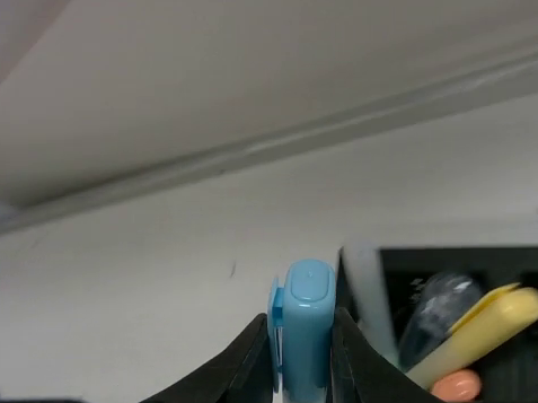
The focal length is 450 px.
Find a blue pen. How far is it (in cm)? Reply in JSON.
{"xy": [300, 310], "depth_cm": 12.1}
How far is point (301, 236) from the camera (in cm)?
44.1
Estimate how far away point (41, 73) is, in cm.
41.8
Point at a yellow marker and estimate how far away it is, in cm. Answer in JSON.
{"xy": [505, 310], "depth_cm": 18.1}
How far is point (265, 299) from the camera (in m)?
0.434
